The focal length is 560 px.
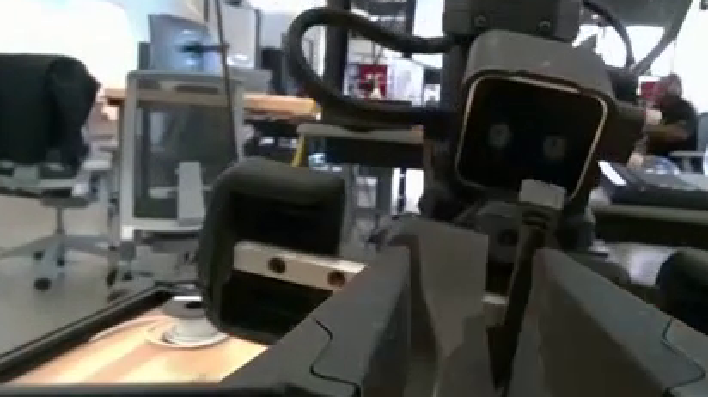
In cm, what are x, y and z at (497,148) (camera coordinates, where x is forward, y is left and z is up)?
(18.1, -4.8, 1.7)

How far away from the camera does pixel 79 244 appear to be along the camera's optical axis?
307.4cm

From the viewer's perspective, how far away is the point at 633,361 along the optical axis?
0.209 feet

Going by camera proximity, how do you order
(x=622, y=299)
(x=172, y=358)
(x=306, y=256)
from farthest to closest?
(x=172, y=358)
(x=306, y=256)
(x=622, y=299)

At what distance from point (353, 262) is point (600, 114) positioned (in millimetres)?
93

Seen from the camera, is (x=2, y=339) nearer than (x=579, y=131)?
No

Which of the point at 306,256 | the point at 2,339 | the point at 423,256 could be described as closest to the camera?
the point at 423,256

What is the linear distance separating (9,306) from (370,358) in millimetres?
3053

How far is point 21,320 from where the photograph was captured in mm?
2538

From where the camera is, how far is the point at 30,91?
8.934 ft

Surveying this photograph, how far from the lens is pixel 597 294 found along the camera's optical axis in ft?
0.26

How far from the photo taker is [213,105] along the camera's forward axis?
7.885 feet

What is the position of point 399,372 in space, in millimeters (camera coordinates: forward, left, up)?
(85, -7, -26)

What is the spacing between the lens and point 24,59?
2.71 metres

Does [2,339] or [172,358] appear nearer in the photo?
[172,358]

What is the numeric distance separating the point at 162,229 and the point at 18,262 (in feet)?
4.59

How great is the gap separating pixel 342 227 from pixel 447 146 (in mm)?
45

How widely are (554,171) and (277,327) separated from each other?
0.350 ft

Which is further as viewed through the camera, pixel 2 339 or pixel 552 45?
pixel 2 339

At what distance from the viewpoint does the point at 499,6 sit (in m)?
0.22

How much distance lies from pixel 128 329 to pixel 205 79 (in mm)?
1908

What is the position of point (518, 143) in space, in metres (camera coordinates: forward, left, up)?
(0.178, -0.054, 0.018)

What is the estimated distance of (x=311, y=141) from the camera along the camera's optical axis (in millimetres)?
1035
